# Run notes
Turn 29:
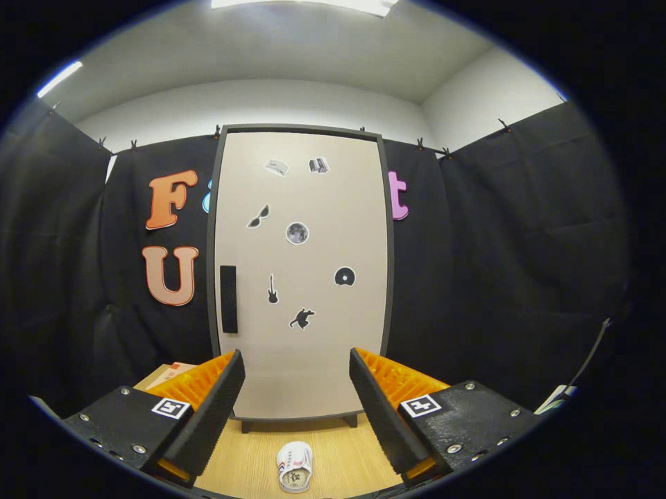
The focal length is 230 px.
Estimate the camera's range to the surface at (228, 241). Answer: 403 mm.
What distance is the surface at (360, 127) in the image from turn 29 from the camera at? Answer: Estimated at 1268 mm.
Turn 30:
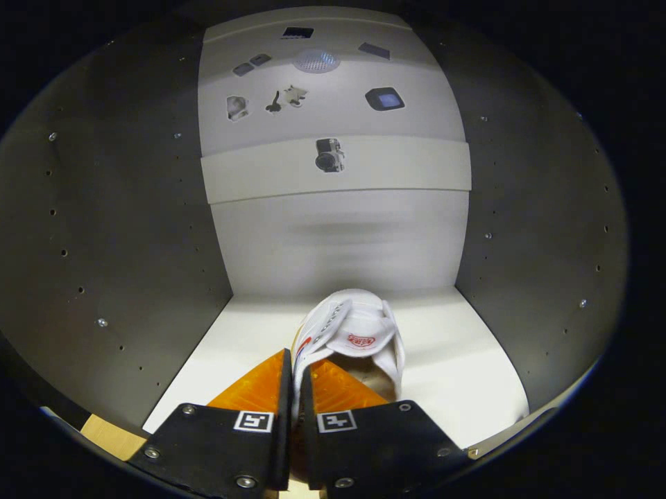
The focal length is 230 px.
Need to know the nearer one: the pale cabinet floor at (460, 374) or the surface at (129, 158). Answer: The surface at (129, 158) is closer.
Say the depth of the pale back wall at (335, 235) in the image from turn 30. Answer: Roughly 273 mm.
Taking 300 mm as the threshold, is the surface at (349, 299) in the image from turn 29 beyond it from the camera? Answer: Yes.
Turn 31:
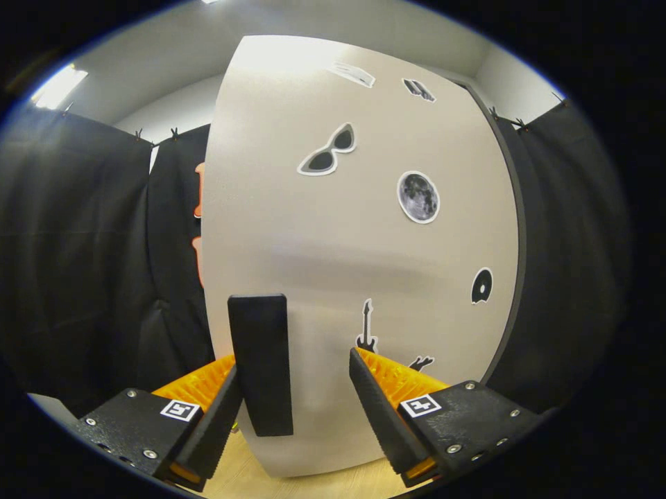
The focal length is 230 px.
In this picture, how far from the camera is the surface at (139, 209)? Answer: The camera is 828 mm from the surface at (139, 209).
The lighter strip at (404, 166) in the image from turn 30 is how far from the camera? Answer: About 241 mm from the camera.
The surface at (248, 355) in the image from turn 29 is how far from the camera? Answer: I'd say 395 mm.
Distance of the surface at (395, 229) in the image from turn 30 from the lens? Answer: That's 269 mm.
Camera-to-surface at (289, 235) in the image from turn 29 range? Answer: Somewhere near 428 mm.
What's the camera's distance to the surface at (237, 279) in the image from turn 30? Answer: It's about 297 mm away.
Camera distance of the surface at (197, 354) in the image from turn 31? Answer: Approximately 860 mm.
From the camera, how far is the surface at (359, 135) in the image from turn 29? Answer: 481 mm from the camera.
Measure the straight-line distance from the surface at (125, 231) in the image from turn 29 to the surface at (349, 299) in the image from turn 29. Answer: That's roughly 1166 mm.
